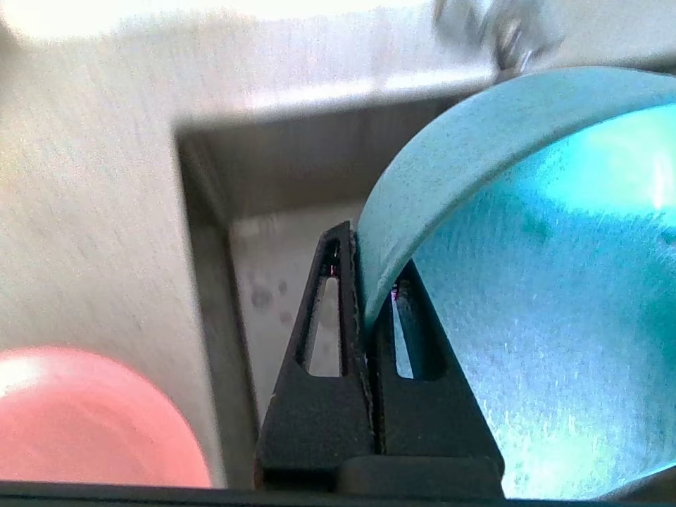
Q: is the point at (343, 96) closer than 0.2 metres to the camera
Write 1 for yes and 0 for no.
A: 0
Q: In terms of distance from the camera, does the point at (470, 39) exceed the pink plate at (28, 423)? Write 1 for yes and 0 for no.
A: 1
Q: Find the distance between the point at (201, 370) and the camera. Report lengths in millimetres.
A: 286 millimetres.
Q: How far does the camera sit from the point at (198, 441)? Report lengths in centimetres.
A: 27 centimetres.
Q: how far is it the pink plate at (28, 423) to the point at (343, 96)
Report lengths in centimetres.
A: 32 centimetres.
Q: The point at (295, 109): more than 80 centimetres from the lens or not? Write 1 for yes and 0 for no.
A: 0
